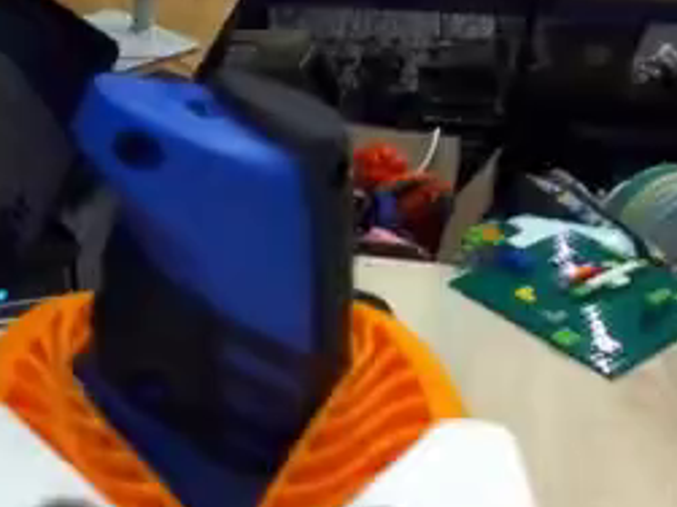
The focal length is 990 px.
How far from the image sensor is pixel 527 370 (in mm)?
769

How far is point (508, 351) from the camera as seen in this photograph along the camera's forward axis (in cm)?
78.7

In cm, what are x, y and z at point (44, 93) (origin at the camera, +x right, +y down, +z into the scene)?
(-27.3, -15.0, 89.0)

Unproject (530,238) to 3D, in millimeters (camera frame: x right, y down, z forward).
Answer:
(172, -13, 944)

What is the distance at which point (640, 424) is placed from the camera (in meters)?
0.726

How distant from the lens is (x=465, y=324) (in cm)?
81.4

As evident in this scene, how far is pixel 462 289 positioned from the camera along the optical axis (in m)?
0.860

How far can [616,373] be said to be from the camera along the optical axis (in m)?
0.776

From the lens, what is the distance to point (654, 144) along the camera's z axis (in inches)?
84.43

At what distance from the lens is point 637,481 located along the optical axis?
67.6cm

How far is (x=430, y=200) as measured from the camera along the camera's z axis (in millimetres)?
1218
